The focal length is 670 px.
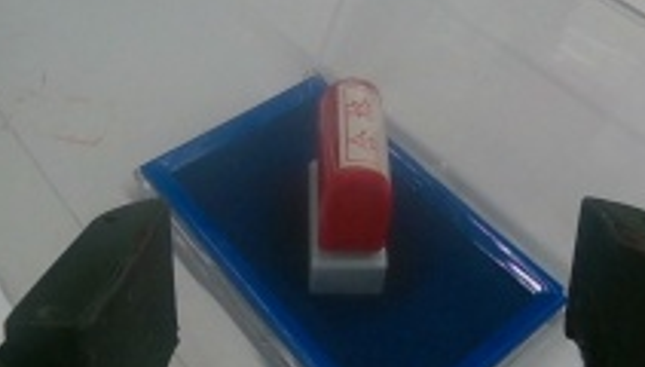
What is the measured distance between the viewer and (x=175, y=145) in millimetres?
271

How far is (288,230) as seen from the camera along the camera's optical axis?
0.746 ft

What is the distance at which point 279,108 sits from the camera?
0.26 metres

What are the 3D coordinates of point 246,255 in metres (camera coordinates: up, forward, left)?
(-0.024, 0.221, 0.025)

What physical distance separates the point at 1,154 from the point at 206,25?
11.1 cm

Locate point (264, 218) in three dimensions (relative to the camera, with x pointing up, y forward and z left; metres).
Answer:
(-0.012, 0.230, 0.020)

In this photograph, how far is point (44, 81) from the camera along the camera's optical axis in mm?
292

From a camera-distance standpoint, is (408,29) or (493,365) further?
(408,29)

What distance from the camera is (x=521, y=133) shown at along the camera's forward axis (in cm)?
25.4

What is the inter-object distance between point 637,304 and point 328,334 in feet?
0.42

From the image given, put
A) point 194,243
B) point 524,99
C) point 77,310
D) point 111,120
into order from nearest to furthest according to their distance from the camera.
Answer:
point 77,310 < point 194,243 < point 524,99 < point 111,120

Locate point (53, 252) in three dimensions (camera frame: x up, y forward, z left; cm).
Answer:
(-2.5, 23.6, 9.7)

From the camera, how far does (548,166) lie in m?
0.25

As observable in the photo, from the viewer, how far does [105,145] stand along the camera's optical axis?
10.61 inches

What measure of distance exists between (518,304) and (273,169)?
0.10m

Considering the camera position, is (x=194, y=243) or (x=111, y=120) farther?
(x=111, y=120)

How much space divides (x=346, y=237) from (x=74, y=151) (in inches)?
5.24

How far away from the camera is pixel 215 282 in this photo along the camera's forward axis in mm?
227

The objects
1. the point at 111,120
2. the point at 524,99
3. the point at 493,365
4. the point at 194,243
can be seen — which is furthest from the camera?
the point at 111,120

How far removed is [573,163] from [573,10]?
0.180ft

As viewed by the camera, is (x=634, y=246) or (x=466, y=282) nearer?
(x=634, y=246)

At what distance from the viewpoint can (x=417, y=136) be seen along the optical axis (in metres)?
0.28

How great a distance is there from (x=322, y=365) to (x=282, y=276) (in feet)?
0.11
